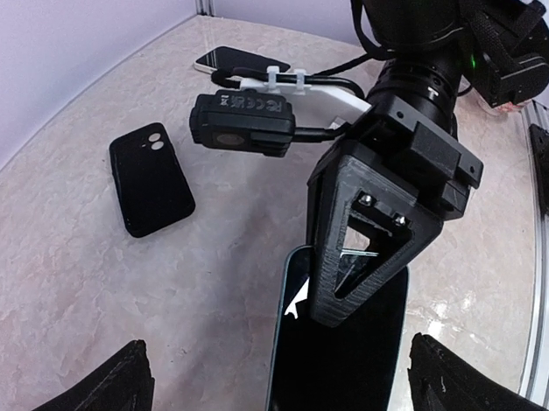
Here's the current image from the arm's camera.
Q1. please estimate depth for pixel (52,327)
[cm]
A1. Approx. 22.9 centimetres

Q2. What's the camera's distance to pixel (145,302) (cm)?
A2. Approx. 25.0 centimetres

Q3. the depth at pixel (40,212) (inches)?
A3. Approx. 11.9 inches

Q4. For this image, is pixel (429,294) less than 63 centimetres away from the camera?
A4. Yes

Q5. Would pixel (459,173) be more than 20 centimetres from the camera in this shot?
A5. No

